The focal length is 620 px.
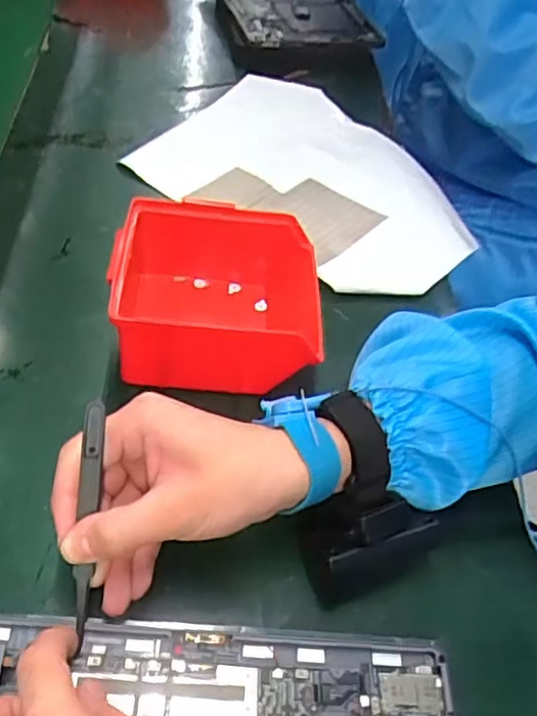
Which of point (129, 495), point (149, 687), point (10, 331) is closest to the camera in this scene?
point (149, 687)

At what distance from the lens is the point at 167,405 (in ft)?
0.969

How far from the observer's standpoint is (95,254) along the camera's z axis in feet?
1.599

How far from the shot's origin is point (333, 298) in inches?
19.44

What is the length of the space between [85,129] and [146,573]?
0.471 m

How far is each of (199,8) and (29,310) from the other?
0.592m

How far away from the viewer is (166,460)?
0.281 metres

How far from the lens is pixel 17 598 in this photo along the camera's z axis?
308 millimetres

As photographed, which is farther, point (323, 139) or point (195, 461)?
point (323, 139)

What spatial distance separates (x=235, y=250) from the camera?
46.9 centimetres

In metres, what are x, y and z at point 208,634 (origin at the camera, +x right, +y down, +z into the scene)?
(-0.028, 0.130, 0.284)

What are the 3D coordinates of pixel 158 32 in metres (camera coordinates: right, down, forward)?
(-0.139, -0.406, 0.806)

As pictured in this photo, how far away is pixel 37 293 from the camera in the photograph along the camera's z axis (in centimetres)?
45.6

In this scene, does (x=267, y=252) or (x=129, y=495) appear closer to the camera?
(x=129, y=495)

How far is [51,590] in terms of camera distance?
313 mm

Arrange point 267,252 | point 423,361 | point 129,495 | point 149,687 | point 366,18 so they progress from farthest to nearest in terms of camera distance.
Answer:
point 366,18
point 267,252
point 423,361
point 129,495
point 149,687

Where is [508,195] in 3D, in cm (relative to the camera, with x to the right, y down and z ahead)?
(30.4, -20.4, 82.7)

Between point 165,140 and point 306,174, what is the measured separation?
14.7 centimetres

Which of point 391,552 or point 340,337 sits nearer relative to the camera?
point 391,552

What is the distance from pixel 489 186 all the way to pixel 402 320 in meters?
0.504

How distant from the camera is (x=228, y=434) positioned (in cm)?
29.6

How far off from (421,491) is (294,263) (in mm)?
204

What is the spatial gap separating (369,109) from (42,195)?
1.696ft
